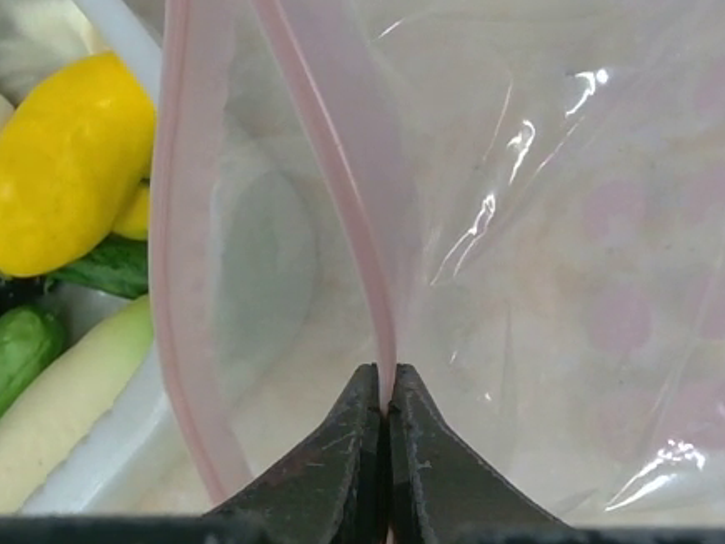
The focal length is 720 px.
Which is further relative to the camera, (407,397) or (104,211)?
(104,211)

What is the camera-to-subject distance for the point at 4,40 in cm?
36.8

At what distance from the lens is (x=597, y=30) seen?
325 mm

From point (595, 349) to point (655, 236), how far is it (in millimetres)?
56

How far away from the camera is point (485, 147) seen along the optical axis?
0.339 metres

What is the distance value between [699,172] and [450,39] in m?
0.132

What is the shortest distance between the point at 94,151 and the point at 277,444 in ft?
0.538

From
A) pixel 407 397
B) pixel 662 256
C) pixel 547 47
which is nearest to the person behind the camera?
pixel 407 397

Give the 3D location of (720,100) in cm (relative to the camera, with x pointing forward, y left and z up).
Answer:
(30.4, -15.6, 7.5)

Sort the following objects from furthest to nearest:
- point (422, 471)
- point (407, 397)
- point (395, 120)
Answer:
point (395, 120) > point (407, 397) > point (422, 471)

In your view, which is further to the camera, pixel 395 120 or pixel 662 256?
pixel 395 120

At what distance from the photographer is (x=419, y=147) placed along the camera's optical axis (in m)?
0.351

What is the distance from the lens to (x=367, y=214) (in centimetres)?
35.6

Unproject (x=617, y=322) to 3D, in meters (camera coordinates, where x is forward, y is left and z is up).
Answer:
(0.312, -0.113, -0.022)

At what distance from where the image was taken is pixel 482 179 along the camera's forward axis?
338mm

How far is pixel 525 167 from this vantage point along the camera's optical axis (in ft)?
1.088

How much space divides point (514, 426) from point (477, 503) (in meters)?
0.256

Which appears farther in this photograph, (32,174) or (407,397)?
(32,174)

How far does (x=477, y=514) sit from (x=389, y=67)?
0.311 m

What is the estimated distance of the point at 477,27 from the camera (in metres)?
0.345

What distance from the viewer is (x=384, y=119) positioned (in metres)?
0.360

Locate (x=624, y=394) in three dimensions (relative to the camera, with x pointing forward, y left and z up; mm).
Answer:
(309, -115, -54)

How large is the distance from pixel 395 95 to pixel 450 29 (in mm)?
41
